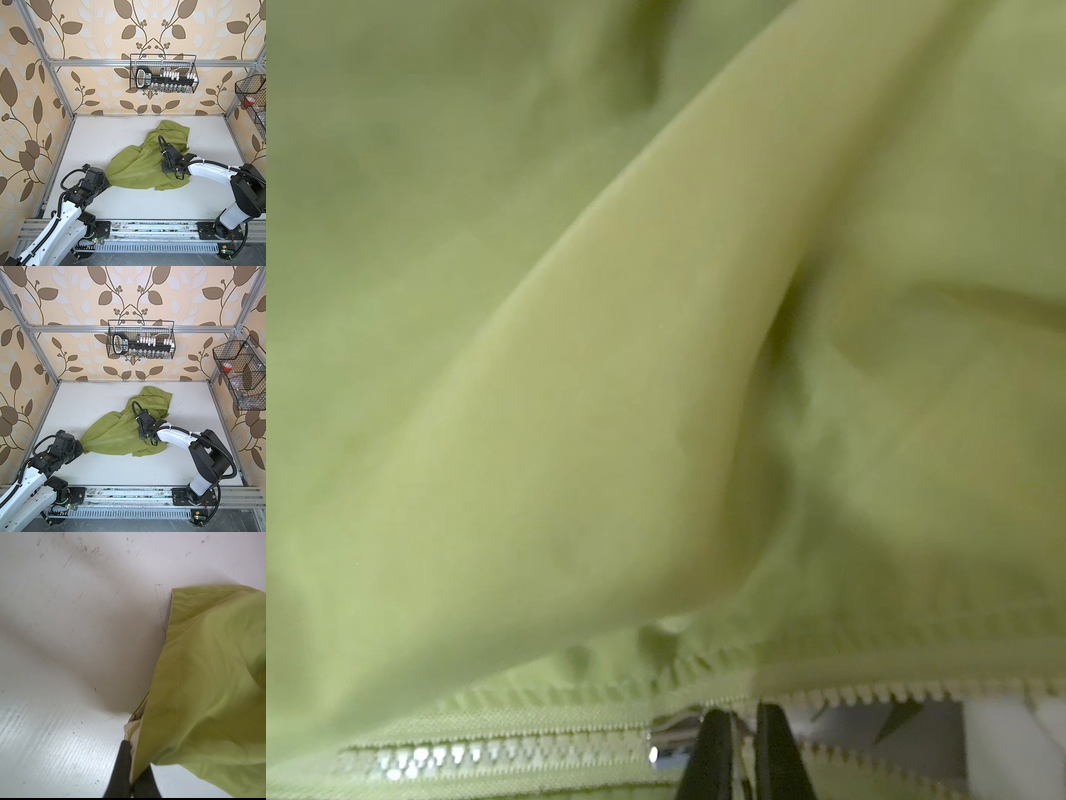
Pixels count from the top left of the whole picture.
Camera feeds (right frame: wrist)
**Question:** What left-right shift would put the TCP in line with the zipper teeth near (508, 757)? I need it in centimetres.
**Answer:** left: 5

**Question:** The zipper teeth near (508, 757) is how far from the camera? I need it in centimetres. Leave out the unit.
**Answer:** 10

